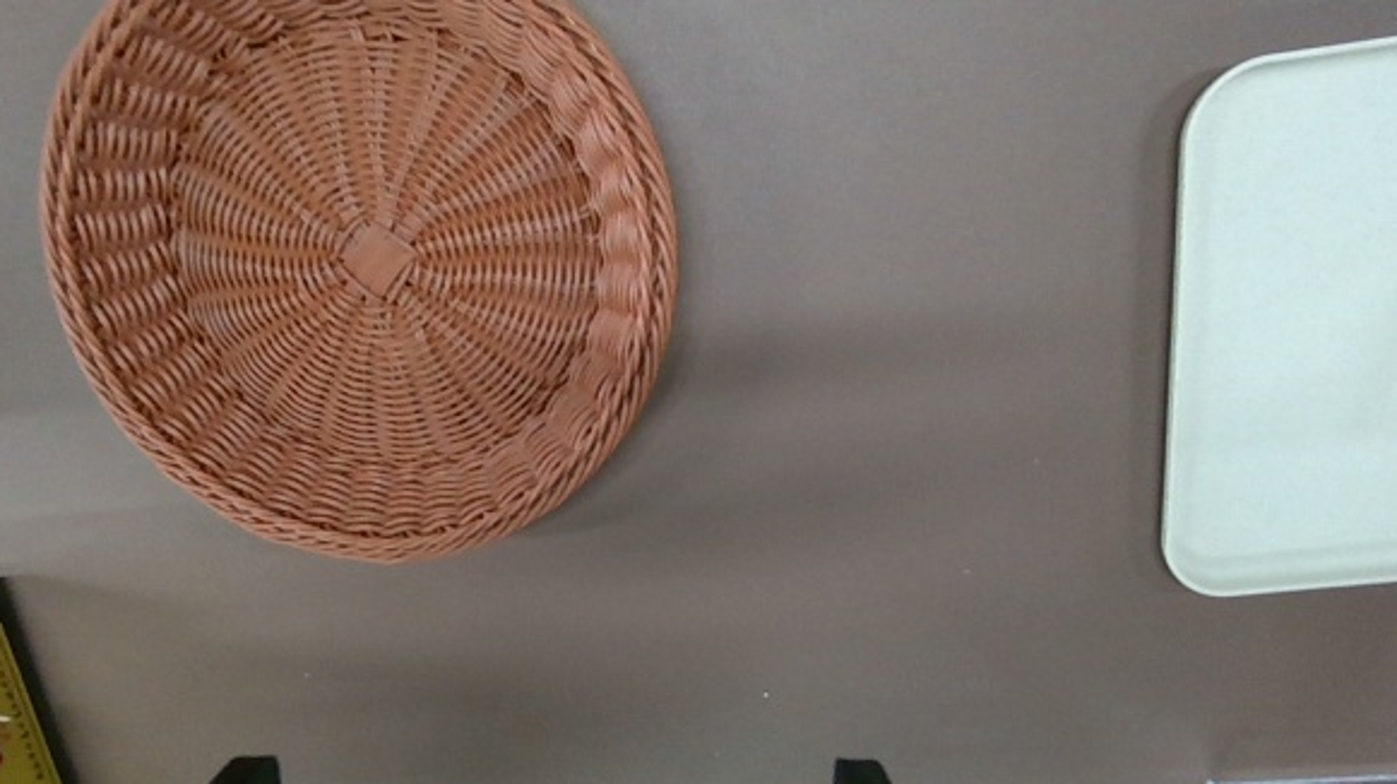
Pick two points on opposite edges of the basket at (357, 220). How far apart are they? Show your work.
True size ~ 28.8 cm
Edges: (143, 445), (575, 13)
Size in pixels = sqrt((575 - 143)**2 + (445 - 13)**2) = 611 px
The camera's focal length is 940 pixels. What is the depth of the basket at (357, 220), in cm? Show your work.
Depth = focal length * true size / size in pixels = 940 * 28.8 / 611 = 44.3 cm
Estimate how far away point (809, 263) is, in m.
0.46
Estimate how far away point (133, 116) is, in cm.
42.8
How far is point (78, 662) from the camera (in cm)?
57.3
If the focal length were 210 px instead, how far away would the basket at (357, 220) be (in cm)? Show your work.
Depth = focal length * true size / size in pixels = 210 * 28.8 / 611 = 9.9 cm
